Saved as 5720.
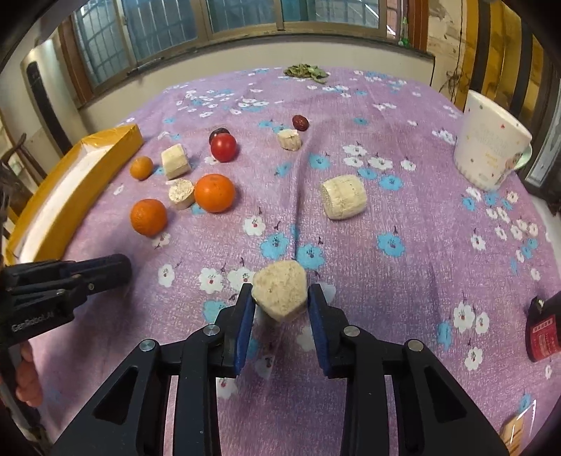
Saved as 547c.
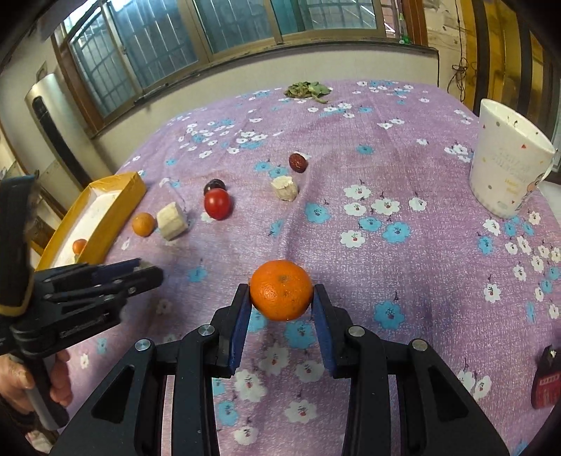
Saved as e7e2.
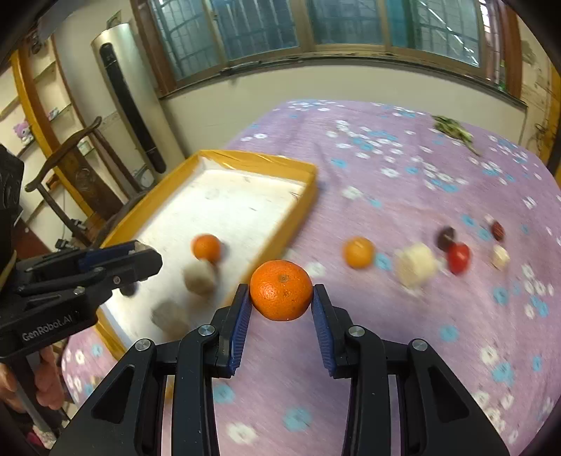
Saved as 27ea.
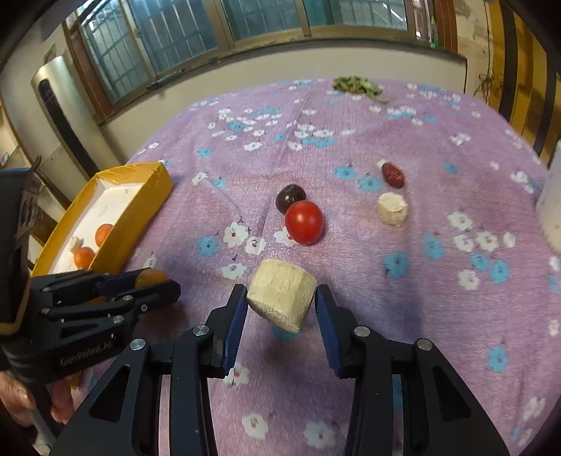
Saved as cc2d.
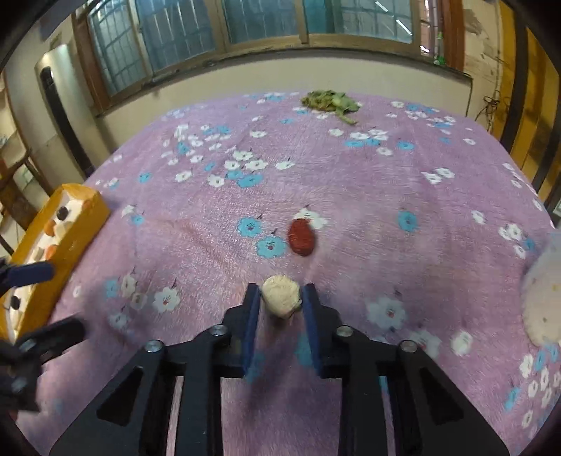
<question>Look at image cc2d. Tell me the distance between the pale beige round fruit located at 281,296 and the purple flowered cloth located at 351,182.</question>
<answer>Approximately 13.9 cm</answer>
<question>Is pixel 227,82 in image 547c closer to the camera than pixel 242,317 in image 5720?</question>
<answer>No</answer>
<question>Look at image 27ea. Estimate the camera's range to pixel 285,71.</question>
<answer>Approximately 91.8 cm</answer>
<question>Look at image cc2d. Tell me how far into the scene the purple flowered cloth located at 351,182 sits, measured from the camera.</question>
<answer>Approximately 20.1 cm</answer>
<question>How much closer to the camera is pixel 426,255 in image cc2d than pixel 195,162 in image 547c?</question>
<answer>19.5 cm</answer>
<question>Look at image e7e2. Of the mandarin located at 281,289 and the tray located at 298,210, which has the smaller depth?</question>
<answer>The mandarin</answer>
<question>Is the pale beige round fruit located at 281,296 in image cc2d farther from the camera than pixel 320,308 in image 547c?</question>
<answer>Yes</answer>
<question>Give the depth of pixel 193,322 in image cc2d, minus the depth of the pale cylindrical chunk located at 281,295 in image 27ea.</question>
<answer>2.8 cm</answer>
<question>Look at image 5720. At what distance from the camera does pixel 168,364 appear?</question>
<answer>Approximately 6.1 cm</answer>
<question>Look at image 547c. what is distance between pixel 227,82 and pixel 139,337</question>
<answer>Approximately 133.3 cm</answer>
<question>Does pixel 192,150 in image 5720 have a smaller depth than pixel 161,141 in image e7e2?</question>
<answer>Yes</answer>
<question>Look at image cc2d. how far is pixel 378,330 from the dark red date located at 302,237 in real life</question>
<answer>Approximately 8.2 cm</answer>
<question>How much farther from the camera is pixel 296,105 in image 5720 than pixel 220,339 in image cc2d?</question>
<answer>23.4 cm</answer>
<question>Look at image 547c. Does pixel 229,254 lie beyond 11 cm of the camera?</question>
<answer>Yes</answer>
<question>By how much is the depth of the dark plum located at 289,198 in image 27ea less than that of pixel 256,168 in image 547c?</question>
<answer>9.6 cm</answer>
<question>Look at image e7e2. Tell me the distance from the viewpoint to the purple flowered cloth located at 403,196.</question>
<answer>Approximately 25.3 cm</answer>
